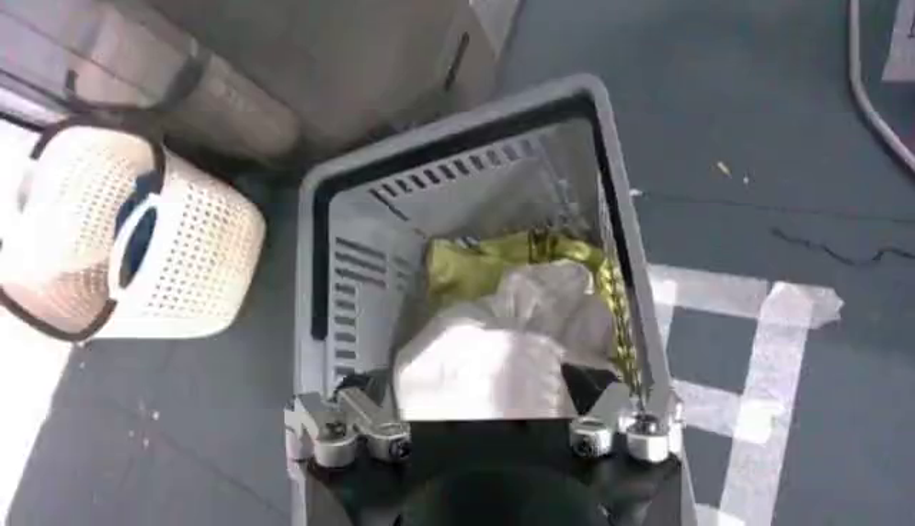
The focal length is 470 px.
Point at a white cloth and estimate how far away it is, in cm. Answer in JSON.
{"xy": [478, 368], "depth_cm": 39.8}
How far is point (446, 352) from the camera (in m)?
0.406
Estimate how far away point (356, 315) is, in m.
0.440
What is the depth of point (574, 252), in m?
0.458
